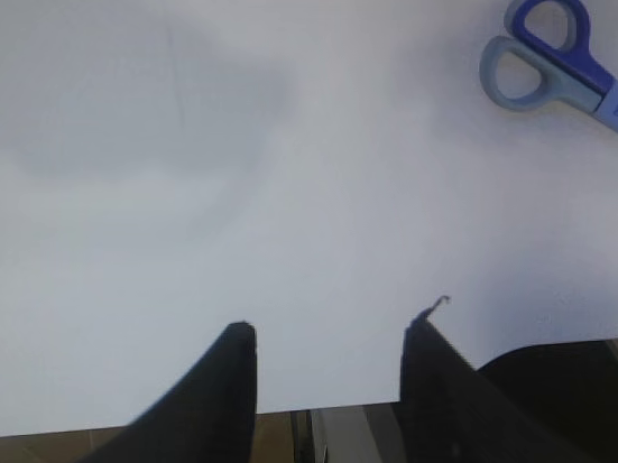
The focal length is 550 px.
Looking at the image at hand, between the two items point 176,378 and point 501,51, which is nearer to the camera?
point 501,51

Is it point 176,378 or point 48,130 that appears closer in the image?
point 48,130

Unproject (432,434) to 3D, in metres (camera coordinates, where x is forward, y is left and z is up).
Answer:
(0.097, -0.021, -0.035)

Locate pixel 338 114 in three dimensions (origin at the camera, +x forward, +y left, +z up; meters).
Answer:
(0.248, -0.013, 0.053)

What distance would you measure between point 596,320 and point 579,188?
0.069 m

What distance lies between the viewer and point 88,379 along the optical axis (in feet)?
0.888

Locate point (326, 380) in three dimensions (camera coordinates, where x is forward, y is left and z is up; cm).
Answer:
(27.8, -0.9, -7.4)

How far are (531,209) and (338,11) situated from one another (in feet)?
0.423

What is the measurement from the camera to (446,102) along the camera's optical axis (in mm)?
250

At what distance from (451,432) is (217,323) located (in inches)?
7.67

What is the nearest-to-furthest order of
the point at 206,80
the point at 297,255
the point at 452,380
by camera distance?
the point at 452,380, the point at 206,80, the point at 297,255

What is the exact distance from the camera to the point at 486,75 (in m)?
0.246

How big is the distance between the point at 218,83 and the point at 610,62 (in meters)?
0.178

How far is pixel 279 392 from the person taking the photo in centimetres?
27.8

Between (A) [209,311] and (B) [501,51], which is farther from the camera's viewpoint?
(A) [209,311]

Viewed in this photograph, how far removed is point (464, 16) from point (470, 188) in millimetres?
78

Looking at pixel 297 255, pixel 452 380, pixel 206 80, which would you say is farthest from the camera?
pixel 297 255

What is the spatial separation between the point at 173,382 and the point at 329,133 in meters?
0.142

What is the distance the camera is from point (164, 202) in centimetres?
25.3

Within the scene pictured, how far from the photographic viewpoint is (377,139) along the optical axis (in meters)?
0.252

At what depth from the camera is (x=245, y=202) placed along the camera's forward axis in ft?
0.837

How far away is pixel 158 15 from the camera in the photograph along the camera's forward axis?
9.21 inches

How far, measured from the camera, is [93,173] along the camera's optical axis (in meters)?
0.248
